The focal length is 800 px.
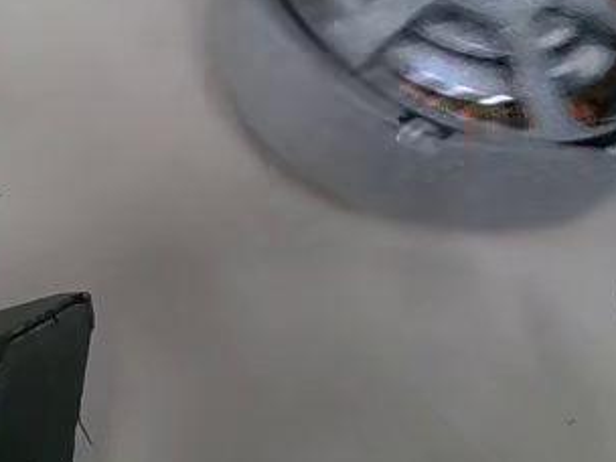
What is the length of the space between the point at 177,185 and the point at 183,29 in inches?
1.54

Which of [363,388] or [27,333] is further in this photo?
[363,388]

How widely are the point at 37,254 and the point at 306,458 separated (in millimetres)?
55

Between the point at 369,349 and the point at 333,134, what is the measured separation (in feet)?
0.125

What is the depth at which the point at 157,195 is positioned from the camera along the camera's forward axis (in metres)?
0.144

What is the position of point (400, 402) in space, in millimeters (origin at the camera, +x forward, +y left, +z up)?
(131, -15, -28)

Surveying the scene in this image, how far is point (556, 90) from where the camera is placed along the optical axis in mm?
146

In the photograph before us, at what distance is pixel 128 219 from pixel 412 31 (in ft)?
0.201

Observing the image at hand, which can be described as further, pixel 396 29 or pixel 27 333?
pixel 396 29

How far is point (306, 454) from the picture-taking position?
12.4cm

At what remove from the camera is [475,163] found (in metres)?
0.138

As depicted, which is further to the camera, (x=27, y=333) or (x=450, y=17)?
(x=450, y=17)

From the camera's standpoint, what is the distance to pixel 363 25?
0.141 meters

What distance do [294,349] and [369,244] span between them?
0.089 ft

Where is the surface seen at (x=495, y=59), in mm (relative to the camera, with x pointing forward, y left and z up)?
(146, -34, 31)

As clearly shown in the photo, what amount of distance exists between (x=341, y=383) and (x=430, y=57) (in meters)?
0.060

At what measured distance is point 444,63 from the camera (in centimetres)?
14.3

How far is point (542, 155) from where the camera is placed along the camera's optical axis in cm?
13.8

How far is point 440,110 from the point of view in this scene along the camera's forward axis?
0.450 ft

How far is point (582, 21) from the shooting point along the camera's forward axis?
0.156 m

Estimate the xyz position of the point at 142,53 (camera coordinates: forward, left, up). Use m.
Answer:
(0.159, 0.033, 0.036)
